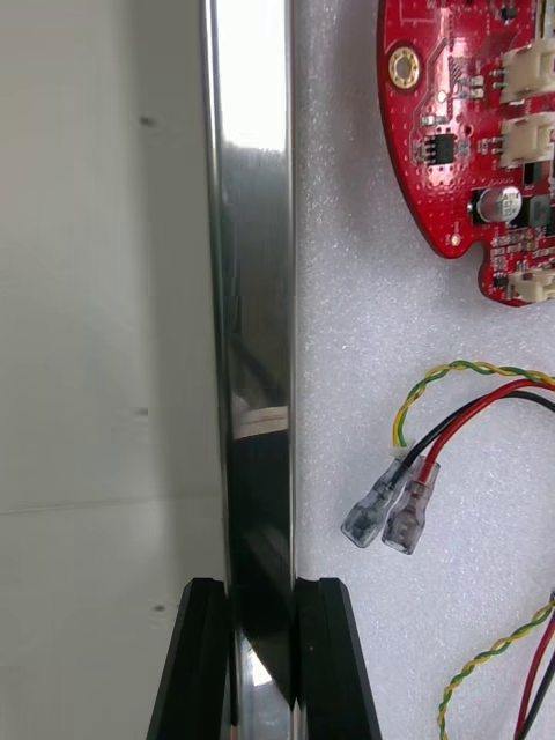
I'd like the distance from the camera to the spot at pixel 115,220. about 0.107 meters
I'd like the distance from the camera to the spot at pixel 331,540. about 0.149 meters
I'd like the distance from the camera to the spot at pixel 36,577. about 0.128 meters
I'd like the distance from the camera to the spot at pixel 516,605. about 0.175 meters
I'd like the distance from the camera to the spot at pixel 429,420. about 0.144 meters
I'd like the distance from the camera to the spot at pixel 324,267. about 0.125 meters
